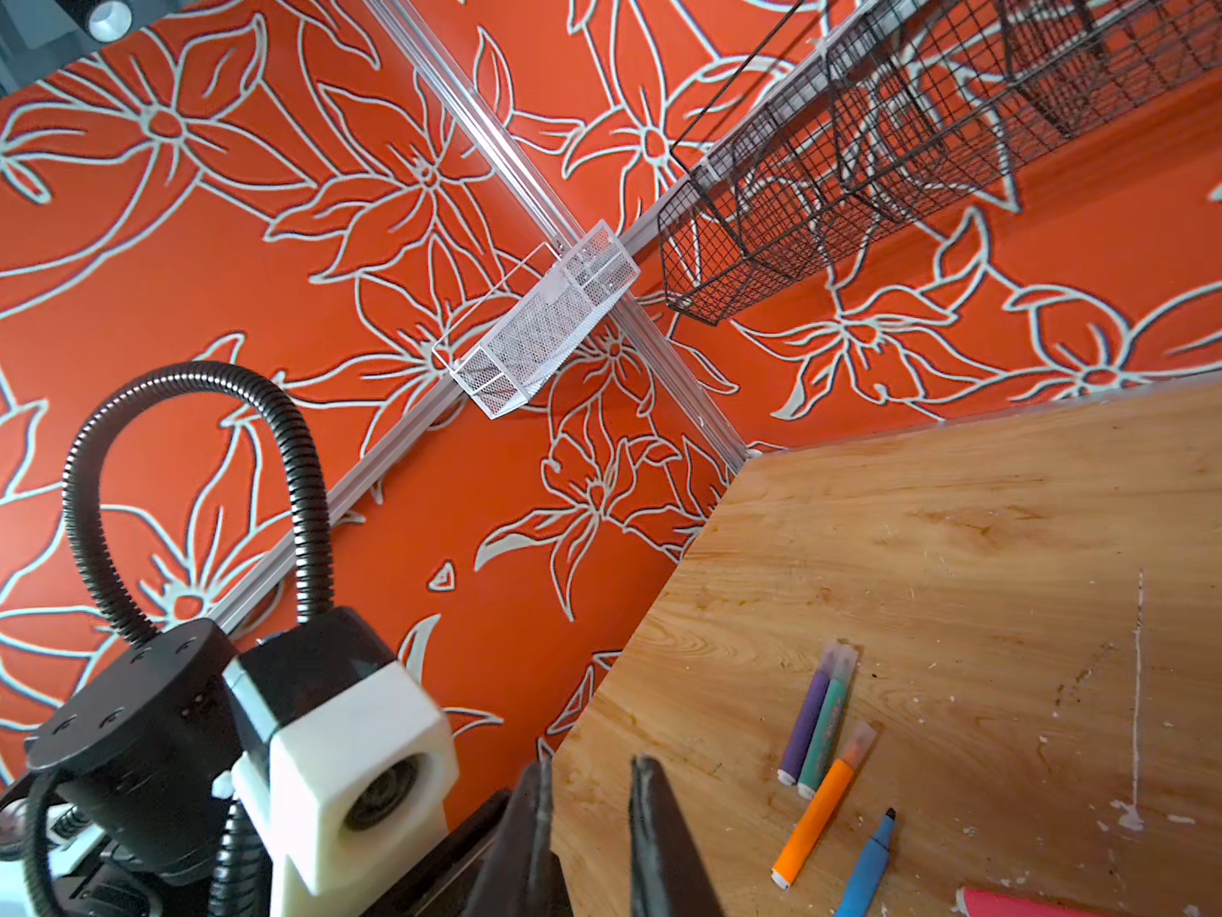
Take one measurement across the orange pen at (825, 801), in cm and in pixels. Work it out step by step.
True size ~ 13.4 cm
Edges: (778, 884), (869, 726)
Size in the image = sqrt((869 - 778)**2 + (884 - 726)**2) = 182 px
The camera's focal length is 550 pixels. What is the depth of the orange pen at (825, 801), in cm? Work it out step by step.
Distance = focal length * true size / size in the image = 550 * 13.4 / 182 = 40.5 cm
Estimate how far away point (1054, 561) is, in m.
0.444
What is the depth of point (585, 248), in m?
0.709
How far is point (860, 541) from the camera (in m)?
0.619
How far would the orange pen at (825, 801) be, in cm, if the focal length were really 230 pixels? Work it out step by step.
Distance = focal length * true size / size in the image = 230 * 13.4 / 182 = 16.9 cm
